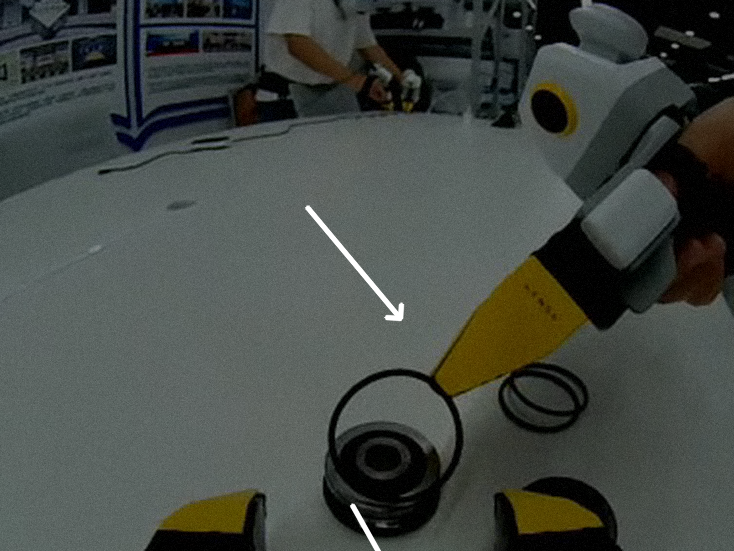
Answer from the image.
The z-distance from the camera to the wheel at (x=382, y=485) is 0.126 metres.
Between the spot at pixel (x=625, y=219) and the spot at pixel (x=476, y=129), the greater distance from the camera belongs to the spot at pixel (x=476, y=129).
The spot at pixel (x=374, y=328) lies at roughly 0.245 metres from the camera.
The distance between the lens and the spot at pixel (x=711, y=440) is 0.149 metres.
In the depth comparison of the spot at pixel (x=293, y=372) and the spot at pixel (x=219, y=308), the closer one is the spot at pixel (x=293, y=372).
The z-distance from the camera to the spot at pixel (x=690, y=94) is 0.134 metres.
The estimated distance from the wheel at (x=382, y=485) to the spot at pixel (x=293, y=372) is 0.095 metres.
